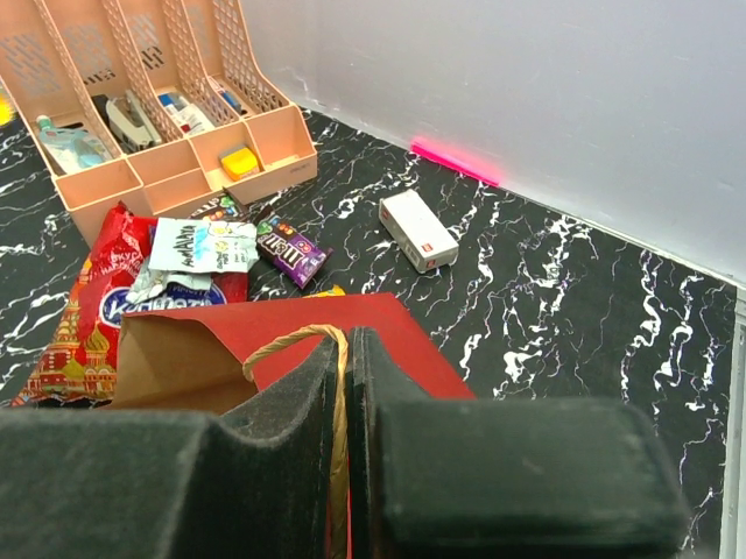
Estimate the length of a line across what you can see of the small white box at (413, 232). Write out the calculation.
Real size ≈ 6.2 cm
Opposite edges: (399, 244), (436, 216)
Size in pixels = √((436 - 399)² + (244 - 216)²) = 46 px
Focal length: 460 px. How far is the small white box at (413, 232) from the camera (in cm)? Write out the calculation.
Distance = focal length · real size / size in pixels = 460 · 6.2 / 46 = 62.0 cm
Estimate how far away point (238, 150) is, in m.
0.641
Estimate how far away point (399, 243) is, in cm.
62.1
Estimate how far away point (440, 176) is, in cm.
72.5
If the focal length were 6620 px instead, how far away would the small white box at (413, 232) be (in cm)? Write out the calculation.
Distance = focal length · real size / size in pixels = 6620 · 6.2 / 46 = 892.3 cm
